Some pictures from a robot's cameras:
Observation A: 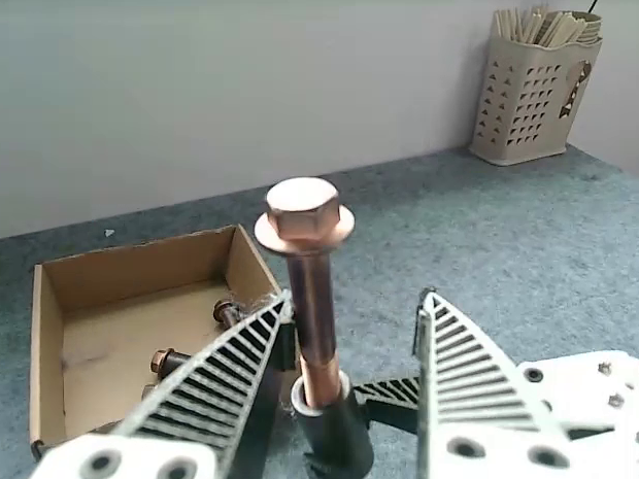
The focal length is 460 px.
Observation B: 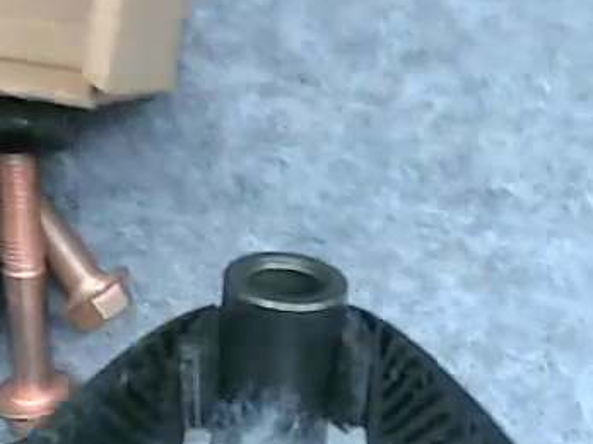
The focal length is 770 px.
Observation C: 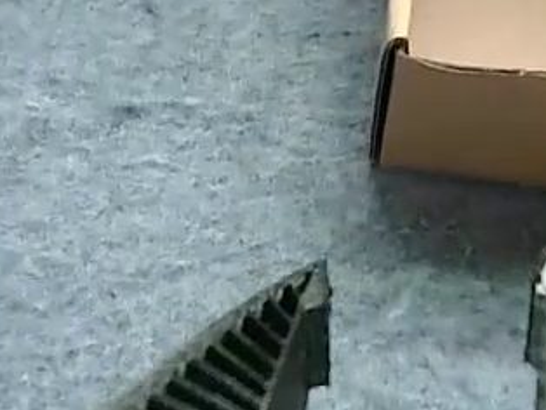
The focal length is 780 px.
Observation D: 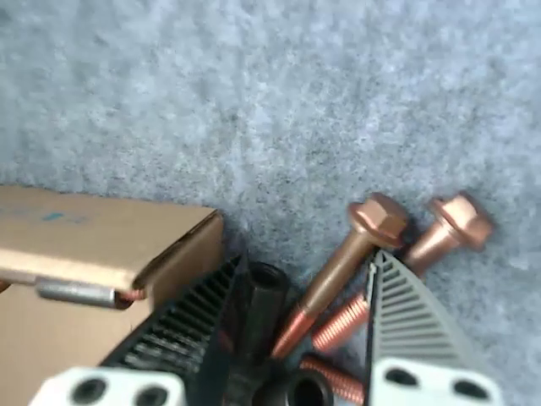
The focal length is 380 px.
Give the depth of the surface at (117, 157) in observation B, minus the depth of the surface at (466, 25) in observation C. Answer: -0.034 m.
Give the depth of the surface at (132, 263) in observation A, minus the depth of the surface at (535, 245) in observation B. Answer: 0.171 m.
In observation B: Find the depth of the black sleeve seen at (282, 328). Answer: 0.112 m.
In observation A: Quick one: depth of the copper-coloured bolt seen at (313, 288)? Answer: 0.104 m.
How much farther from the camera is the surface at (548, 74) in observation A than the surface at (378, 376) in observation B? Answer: 0.476 m.
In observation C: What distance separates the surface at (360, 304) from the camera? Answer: 0.188 m.
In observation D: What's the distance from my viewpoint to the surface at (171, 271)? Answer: 0.103 m.
